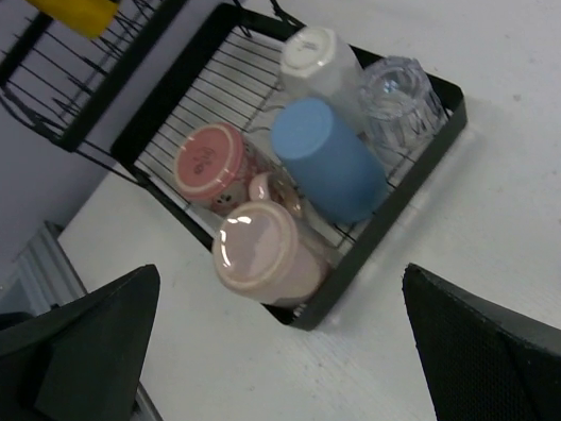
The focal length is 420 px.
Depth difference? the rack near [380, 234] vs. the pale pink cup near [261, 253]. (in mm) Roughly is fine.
72
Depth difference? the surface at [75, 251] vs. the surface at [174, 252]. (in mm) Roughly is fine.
100
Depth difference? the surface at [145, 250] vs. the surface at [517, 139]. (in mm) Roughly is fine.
187
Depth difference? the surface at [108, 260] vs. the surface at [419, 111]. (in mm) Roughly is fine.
265
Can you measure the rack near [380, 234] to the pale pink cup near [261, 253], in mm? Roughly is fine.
136
